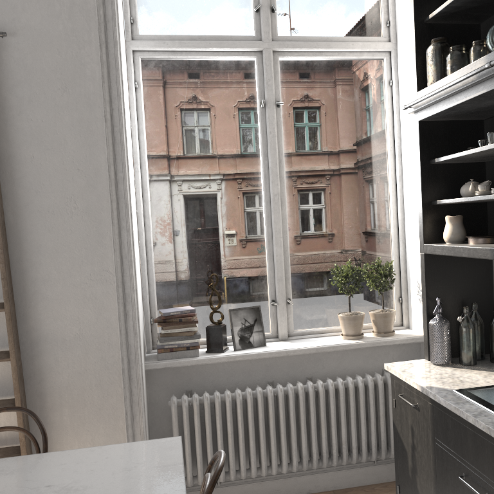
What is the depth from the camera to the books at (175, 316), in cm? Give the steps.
Opposite edges: (159, 318), (196, 313)
Actual size across the view ~ 22.5 cm
Size in the image = sqrt((196 - 159)**2 + (318 - 313)**2) = 37 px
Focal length ~ 570 px
Depth = focal length * actual size / size in the image = 570 * 22.5 / 37 = 346.6 cm
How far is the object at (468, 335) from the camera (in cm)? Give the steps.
Opposite edges: (465, 306), (469, 365)
Actual size across the view ~ 31.0 cm
Size in the image = sqrt((469 - 465)**2 + (365 - 306)**2) = 59 px
Depth = focal length * actual size / size in the image = 570 * 31.0 / 59 = 299.5 cm
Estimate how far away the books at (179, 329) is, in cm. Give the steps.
Opposite edges: (160, 329), (197, 328)
Actual size across the view ~ 22.8 cm
Size in the image = sqrt((197 - 160)**2 + (329 - 328)**2) = 37 px
Depth = focal length * actual size / size in the image = 570 * 22.8 / 37 = 351.2 cm
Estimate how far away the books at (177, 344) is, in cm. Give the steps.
Opposite edges: (156, 345), (199, 343)
Actual size across the view ~ 26.3 cm
Size in the image = sqrt((199 - 156)**2 + (345 - 343)**2) = 43 px
Depth = focal length * actual size / size in the image = 570 * 26.3 / 43 = 348.6 cm
